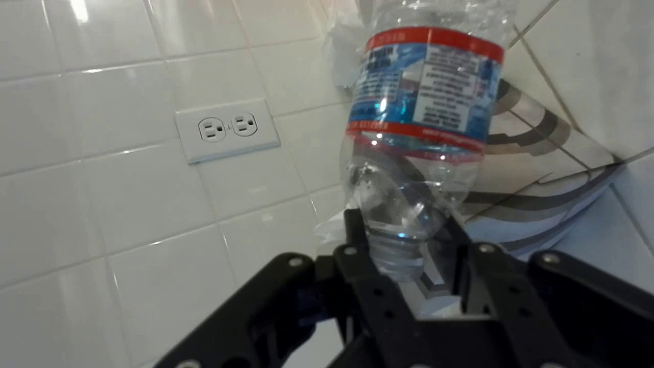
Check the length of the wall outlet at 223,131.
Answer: 10.9 cm
